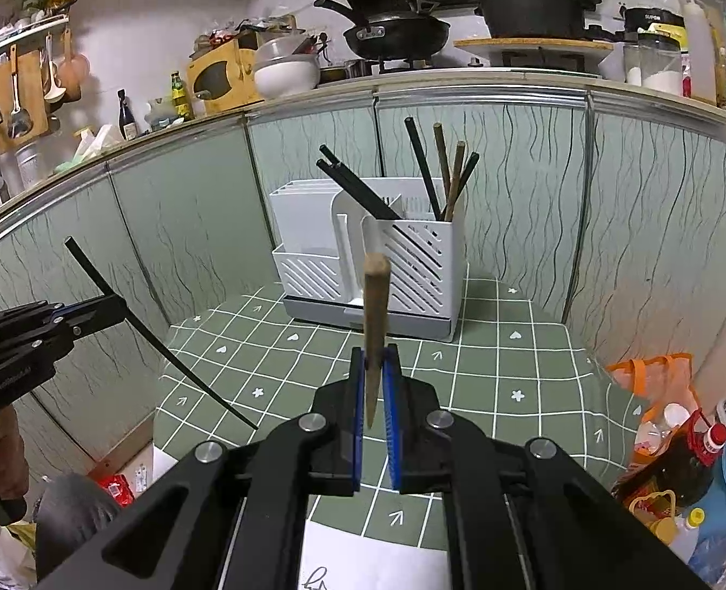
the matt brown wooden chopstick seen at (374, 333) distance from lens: 0.103m
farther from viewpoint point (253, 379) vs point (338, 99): point (338, 99)
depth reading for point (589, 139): 0.442m
